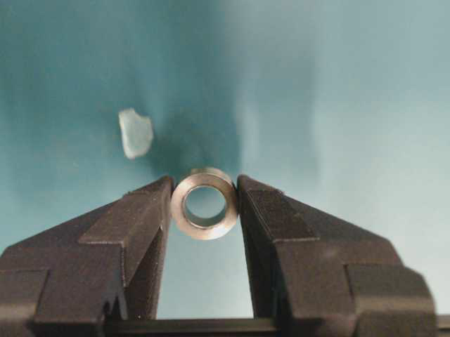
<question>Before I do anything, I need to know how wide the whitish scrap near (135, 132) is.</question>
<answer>The true width of the whitish scrap near (135, 132) is 12 mm.</answer>
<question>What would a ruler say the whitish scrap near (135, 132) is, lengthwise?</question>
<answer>Measured along its longest side, the whitish scrap near (135, 132) is about 19 mm.</answer>
